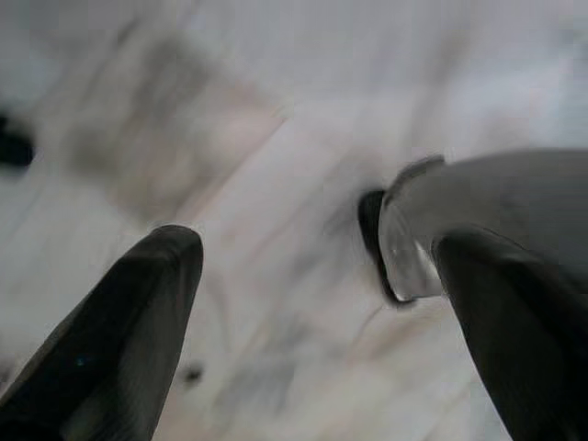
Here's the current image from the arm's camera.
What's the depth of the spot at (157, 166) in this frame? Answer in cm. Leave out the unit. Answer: 62.1
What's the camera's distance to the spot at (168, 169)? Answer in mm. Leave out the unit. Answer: 619
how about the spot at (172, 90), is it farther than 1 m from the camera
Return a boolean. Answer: False
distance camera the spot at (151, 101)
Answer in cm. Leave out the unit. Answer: 60.2
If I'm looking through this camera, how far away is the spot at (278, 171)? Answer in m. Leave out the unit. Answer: 0.598
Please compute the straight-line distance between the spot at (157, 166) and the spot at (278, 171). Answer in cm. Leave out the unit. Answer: 20.4
